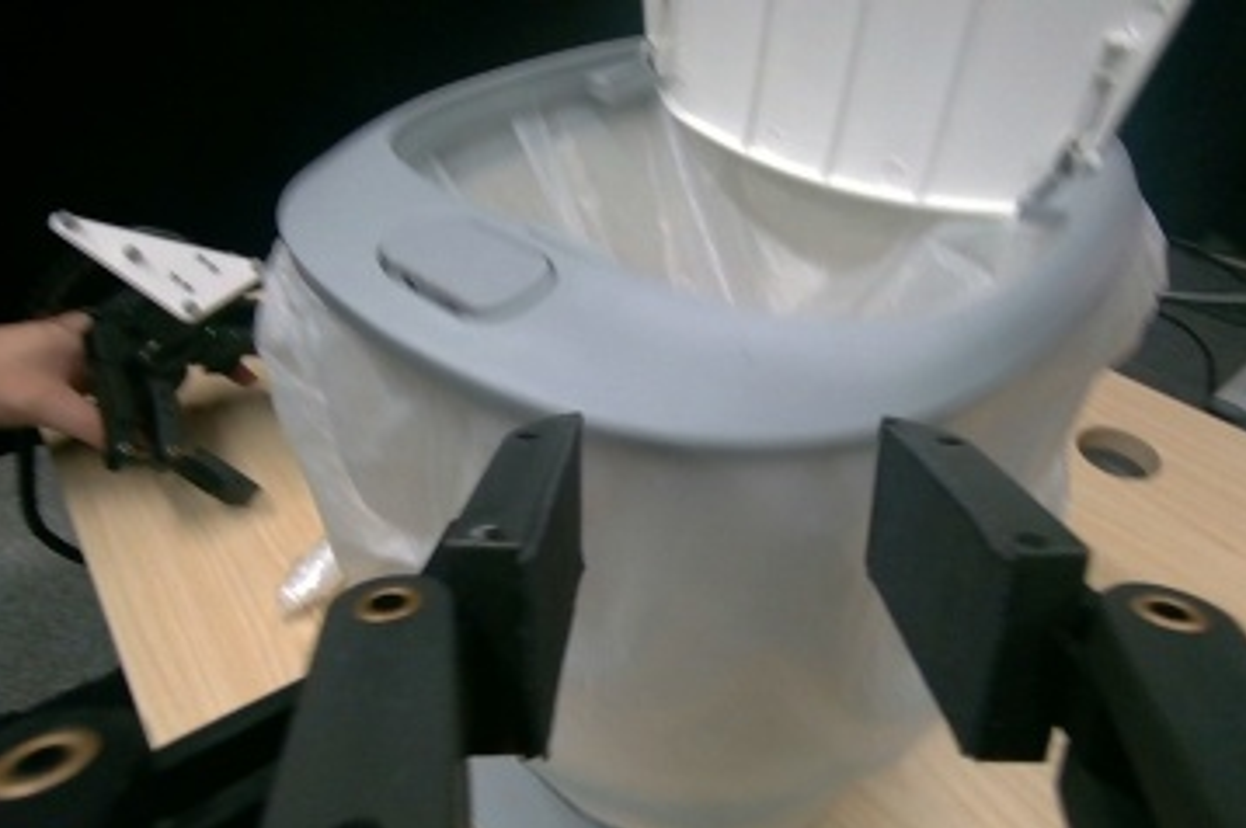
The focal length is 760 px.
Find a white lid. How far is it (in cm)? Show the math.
Position in the image: (924, 102)
Opposite edges: (669, 106), (1129, 106)
Apparent span = 1129 - 669 = 460 px
Real span ≈ 14.8 cm
Distance = focal length * real span / apparent span = 760 * 14.8 / 460 = 24.5 cm
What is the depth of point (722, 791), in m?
0.194
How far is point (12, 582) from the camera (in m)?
1.122
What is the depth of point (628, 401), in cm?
12.9
